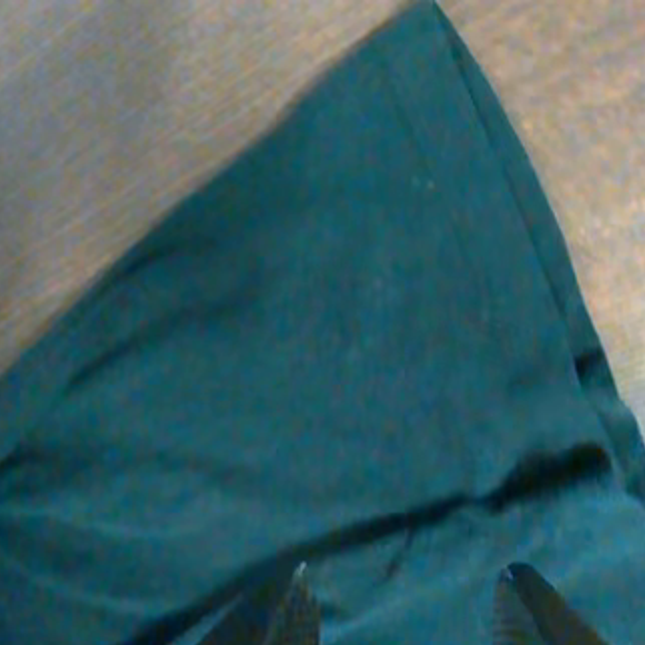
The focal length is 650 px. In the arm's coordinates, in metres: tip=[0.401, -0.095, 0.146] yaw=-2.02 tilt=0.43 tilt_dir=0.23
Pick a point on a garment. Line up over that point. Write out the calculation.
Garment: at (321, 371)
Spot straight below the gripper: (515, 416)
Offset right in the picture ≈ -0.078 m
Offset up in the picture ≈ 0.012 m
Picture right, in the arm's axes = (cos(yaw), sin(yaw)) = (cos(-2.02), sin(-2.02)) = (-0.434, -0.901)
Picture up, in the arm's axes = (-sin(yaw), cos(yaw)) = (0.901, -0.434)
Move = offset right · picture right + offset up · picture up = -0.078 · (-0.434, -0.901) + 0.012 · (0.901, -0.434) = (0.045, 0.065) m
Goal = tip + move = (0.401, -0.095) + (0.045, 0.065) = (0.446, -0.030) m
Distance to move = √(0.045² + 0.065²) = 0.079 m
Already lined up (within 0.02 m)? 0.079 ≥ 0.02, so no
